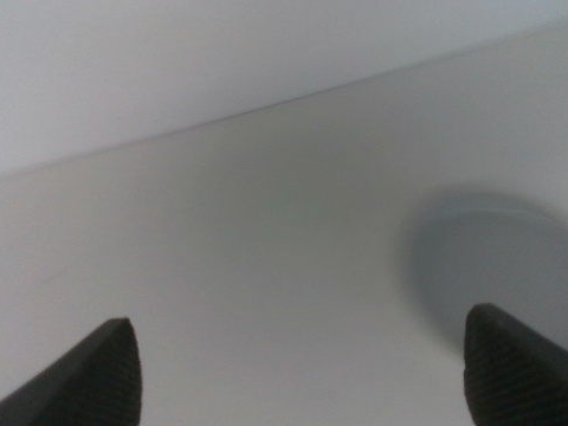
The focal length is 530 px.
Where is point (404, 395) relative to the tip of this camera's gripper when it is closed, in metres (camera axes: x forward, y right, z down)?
(0.319, 0.092, 0.121)

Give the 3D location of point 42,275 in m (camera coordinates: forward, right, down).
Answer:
(0.537, -0.239, 0.061)

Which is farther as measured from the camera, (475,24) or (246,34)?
(475,24)

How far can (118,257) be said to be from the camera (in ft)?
1.78

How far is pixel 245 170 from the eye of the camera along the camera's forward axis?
60.4 cm

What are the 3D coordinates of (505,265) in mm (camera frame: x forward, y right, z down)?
(507, 211, 50)

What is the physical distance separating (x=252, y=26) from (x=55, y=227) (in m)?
0.30

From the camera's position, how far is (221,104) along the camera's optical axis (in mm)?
641

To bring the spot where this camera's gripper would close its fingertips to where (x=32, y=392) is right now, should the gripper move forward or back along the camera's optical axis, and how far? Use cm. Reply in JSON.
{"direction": "back", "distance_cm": 3.3}

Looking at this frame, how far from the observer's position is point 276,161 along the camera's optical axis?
60.9cm

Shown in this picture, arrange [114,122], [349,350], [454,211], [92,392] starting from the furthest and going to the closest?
[114,122] → [454,211] → [349,350] → [92,392]

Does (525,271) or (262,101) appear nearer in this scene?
(525,271)

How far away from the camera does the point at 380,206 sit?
560 mm

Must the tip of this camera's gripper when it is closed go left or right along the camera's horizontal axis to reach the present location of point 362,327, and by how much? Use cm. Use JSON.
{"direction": "right", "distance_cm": 6.4}

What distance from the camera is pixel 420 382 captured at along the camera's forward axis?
443 mm

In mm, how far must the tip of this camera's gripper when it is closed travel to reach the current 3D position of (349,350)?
362

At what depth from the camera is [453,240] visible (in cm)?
52.7

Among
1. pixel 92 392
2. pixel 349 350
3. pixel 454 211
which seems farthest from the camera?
pixel 454 211

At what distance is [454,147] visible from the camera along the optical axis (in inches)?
23.77

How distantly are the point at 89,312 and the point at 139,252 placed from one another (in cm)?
7.5

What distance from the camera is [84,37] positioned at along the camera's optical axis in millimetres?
524

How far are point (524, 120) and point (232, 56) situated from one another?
1.132 feet

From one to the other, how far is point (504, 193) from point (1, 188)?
1.809ft

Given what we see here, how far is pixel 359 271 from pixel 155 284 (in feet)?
0.65

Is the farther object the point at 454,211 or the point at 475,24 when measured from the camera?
the point at 475,24

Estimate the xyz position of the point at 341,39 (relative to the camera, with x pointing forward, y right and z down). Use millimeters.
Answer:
(615, 66, -199)

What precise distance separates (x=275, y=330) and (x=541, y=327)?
0.23m
